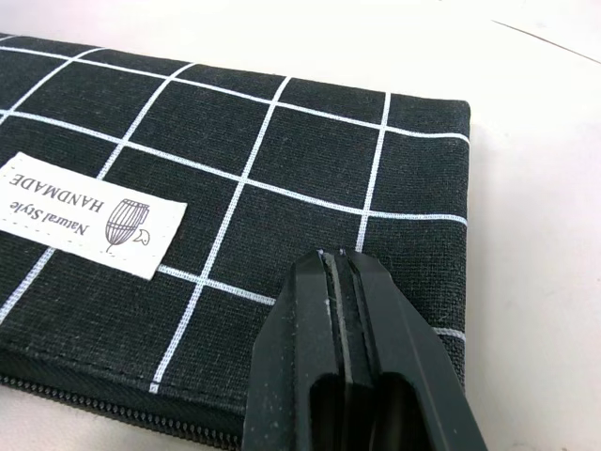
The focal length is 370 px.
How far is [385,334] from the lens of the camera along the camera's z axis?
6.2cm

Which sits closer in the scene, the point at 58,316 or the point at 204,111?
the point at 58,316

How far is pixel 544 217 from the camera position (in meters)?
0.13

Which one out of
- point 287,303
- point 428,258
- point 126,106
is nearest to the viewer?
point 287,303

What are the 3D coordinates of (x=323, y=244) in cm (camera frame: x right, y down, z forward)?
(0.8, 0.5, 10.3)

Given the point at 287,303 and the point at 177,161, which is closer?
the point at 287,303

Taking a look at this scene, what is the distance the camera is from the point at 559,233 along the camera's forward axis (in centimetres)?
12.4

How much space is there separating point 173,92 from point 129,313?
8.1cm

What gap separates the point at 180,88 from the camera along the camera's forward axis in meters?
0.13

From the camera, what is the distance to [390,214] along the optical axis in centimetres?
11.0

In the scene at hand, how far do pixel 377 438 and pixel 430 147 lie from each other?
0.308ft

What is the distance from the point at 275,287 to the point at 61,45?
0.445 ft

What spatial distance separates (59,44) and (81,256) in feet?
0.34

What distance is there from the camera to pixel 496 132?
0.500 feet

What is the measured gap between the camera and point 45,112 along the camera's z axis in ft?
0.41

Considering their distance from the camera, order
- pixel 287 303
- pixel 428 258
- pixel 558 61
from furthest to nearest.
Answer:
pixel 558 61, pixel 428 258, pixel 287 303

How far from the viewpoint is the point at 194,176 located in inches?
4.50

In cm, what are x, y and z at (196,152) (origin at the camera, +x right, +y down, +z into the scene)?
(-3.1, -2.4, 11.9)

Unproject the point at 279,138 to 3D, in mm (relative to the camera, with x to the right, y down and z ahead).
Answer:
(-5, -29, 123)

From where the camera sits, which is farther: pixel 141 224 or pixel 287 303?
pixel 141 224

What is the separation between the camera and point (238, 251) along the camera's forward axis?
0.332 ft

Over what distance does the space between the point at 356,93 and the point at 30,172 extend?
4.42 inches

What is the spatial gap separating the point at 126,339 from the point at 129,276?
16mm
